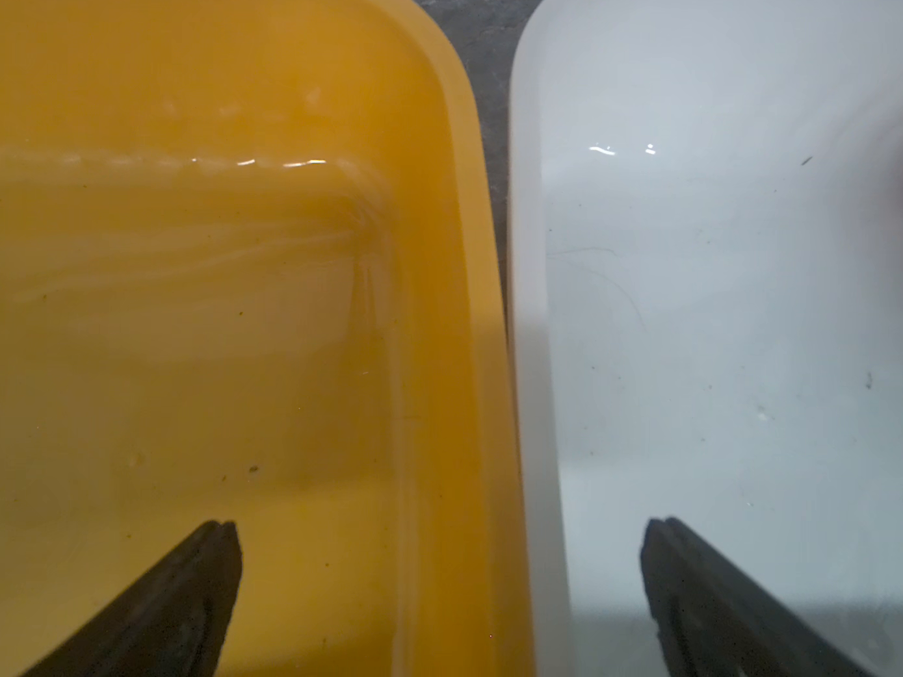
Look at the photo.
### To get the tool pointing straight at the yellow box at (87, 32), which way do I go and by how much in inches? Return JSON. Count right and up as positive.
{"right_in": -4.1, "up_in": 3.7}

